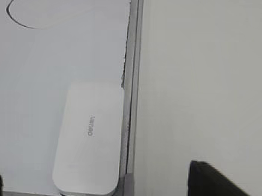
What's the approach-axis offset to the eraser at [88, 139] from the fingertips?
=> 211mm
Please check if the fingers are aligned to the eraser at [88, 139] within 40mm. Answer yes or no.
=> No
